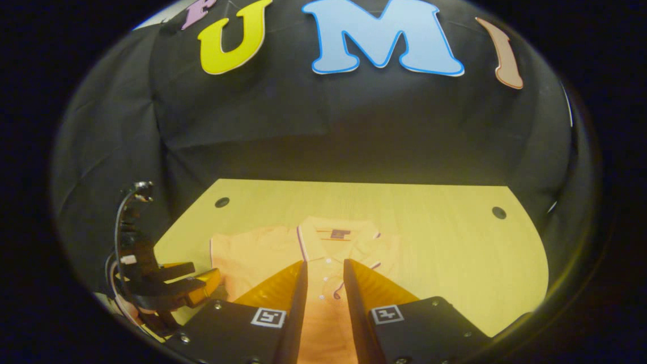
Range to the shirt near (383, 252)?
31.1cm from the camera.
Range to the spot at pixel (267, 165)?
56.3cm from the camera.
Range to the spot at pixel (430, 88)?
31.5cm from the camera.
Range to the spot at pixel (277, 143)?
49.9cm from the camera.
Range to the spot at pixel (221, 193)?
54.3cm from the camera.
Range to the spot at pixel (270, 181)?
58.9cm from the camera.
